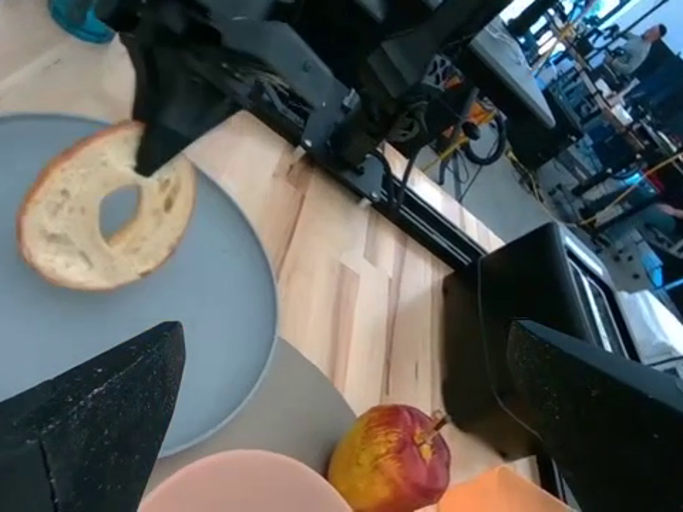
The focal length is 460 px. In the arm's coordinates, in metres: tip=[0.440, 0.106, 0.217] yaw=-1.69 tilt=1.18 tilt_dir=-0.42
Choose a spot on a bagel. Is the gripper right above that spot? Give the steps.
Bagel: pixel (86, 262)
Spot straight below the gripper: below the picture
Gap right in the picture ≈ -0.050 m
Gap up in the picture ≈ 0.121 m
Picture right, in the arm's axes = (cos(yaw), sin(yaw)) = (cos(-1.69), sin(-1.69)) = (-0.119, -0.993)
Picture up, in the arm's axes = (-sin(yaw), cos(yaw)) = (0.993, -0.119)
Move = gap right × picture right + gap up × picture up = -0.050 × (-0.119, -0.993) + 0.121 × (0.993, -0.119) = (0.126, 0.035) m
Goal = tip + move = (0.440, 0.106) + (0.126, 0.035) = (0.566, 0.141) m
Distance to move = √(0.126² + 0.035²) = 0.131 m
Lined up (within 0.02 m)? 0.131 ≥ 0.02, so no
